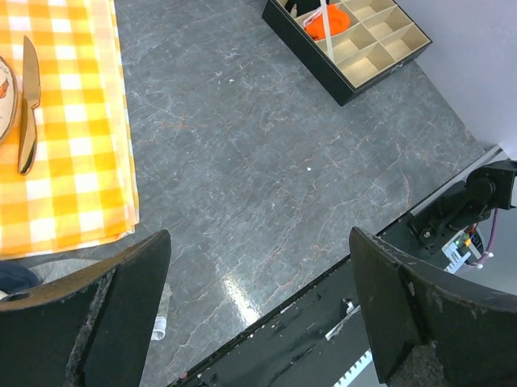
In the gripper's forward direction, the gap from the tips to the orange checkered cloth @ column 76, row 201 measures 0.158 metres.
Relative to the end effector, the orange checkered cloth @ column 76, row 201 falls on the left.
